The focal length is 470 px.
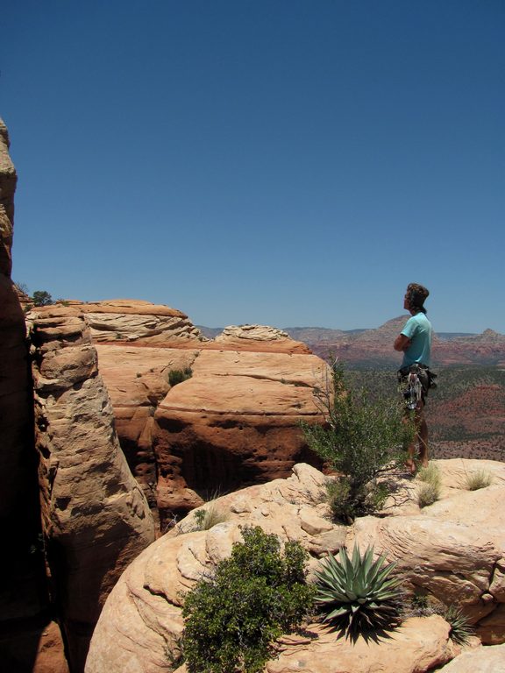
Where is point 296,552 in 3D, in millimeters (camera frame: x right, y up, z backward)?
(528, -2580, -5648)

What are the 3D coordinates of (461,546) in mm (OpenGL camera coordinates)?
(2439, -2449, -5520)

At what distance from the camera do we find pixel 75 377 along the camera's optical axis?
26.6ft

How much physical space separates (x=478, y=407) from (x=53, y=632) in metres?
58.9

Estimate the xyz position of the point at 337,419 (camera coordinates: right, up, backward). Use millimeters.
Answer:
(1416, -1387, -7922)

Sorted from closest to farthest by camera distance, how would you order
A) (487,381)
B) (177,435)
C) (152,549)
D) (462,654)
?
(462,654), (152,549), (177,435), (487,381)

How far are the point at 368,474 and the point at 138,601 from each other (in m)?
3.68

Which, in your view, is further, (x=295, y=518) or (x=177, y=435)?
(x=177, y=435)

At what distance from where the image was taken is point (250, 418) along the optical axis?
9.90 m

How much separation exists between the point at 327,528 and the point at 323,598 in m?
1.27

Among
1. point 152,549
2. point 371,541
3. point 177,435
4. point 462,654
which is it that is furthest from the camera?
point 177,435

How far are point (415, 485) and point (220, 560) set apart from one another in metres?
3.36

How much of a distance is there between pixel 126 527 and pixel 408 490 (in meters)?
4.74

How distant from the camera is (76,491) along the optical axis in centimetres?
765

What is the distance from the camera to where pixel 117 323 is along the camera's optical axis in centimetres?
1327

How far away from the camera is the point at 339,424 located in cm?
786

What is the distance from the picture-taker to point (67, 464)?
7.68 meters

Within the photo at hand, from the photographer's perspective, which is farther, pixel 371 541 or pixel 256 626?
pixel 371 541

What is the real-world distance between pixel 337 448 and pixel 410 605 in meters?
2.81

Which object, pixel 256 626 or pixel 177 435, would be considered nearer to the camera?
pixel 256 626

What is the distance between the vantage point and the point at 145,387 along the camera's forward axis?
1127 cm

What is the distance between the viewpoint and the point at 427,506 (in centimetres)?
690

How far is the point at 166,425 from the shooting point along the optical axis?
33.8 ft
